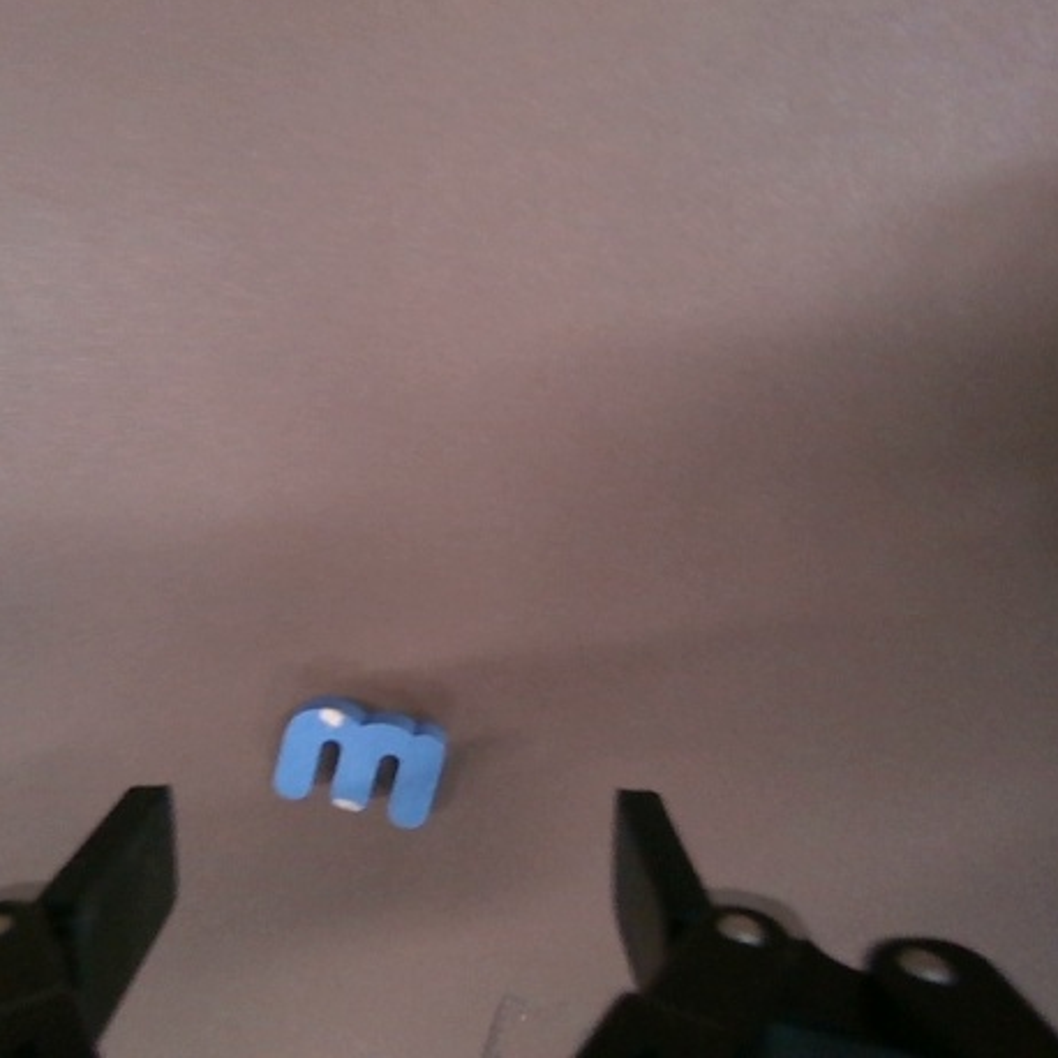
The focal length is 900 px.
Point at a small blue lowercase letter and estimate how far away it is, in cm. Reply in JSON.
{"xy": [363, 768], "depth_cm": 20.2}
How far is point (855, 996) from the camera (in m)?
0.103
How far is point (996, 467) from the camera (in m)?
0.196
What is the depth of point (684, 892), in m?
0.119
